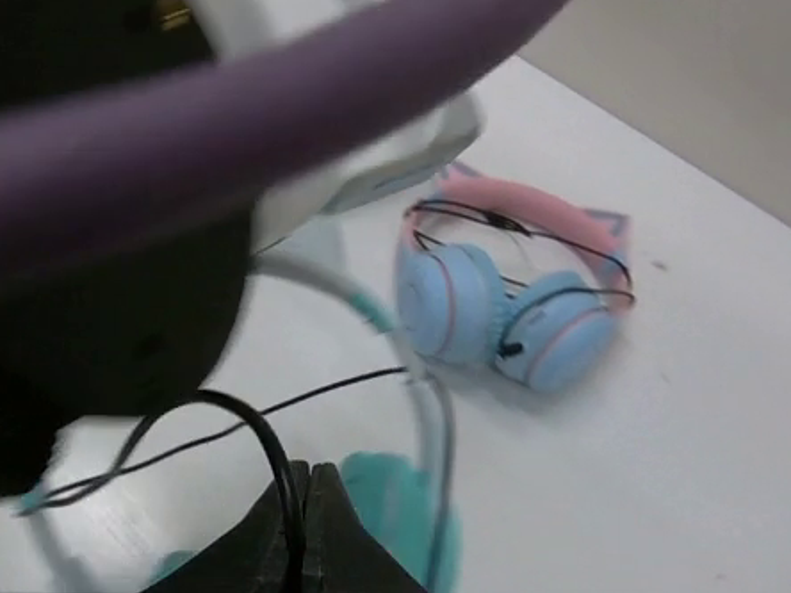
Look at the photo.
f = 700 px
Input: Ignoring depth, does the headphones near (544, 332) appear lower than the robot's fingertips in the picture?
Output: No.
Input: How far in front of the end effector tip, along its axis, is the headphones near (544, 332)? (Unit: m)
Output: Around 0.232 metres.
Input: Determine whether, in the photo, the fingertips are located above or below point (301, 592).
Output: Above.
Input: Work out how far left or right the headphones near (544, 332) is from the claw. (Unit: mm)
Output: Right 136 millimetres.
